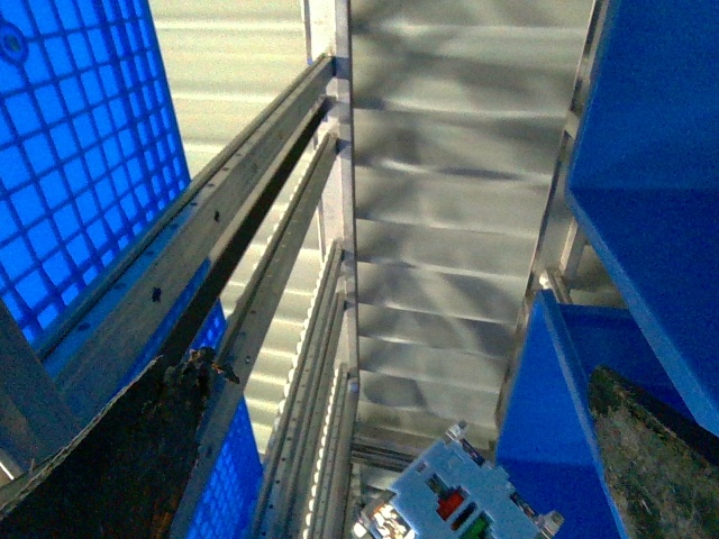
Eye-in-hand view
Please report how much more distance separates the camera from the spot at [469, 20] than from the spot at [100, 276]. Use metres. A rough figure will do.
approximately 0.50 metres

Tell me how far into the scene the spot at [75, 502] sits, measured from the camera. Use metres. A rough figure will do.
approximately 0.06 metres

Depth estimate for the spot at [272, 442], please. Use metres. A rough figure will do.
approximately 0.63 metres

